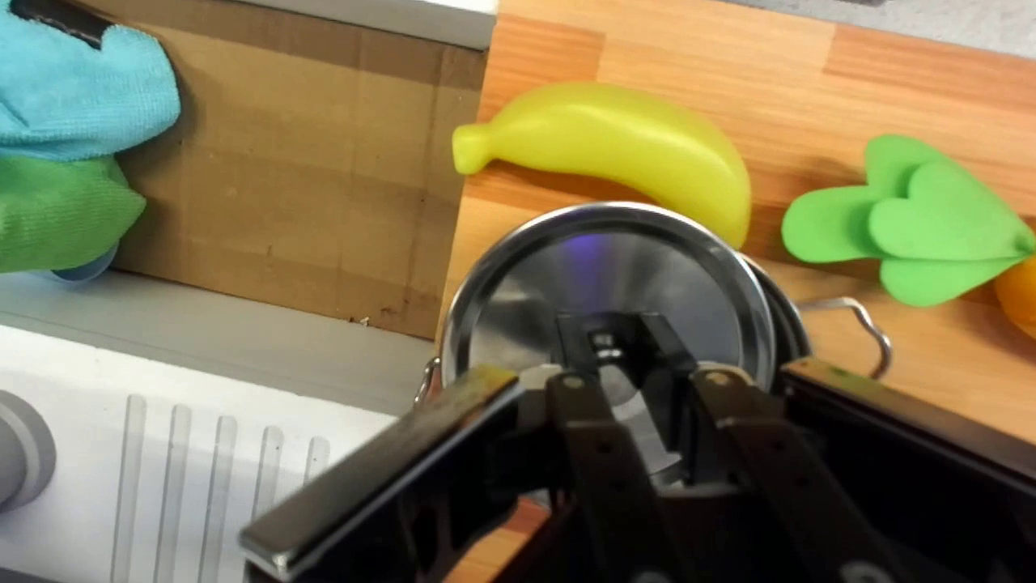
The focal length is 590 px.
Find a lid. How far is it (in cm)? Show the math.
Location: (520, 288)
Edge pixels: (458, 291), (764, 296)
Size in the image = sqrt((764 - 458)^2 + (296 - 291)^2) = 306 px
True size: about 9.4 cm
Distance = focal length * true size / size in the image = 590 * 9.4 / 306 = 18.1 cm
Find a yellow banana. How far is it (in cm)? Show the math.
Location: (599, 130)
Edge pixels: (495, 117), (749, 186)
Size in the image = sqrt((749 - 495)^2 + (186 - 117)^2) = 263 px
True size: about 8.5 cm
Distance = focal length * true size / size in the image = 590 * 8.5 / 263 = 19.1 cm
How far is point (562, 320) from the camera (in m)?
0.164
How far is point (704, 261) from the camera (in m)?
0.184
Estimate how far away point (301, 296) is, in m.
0.350
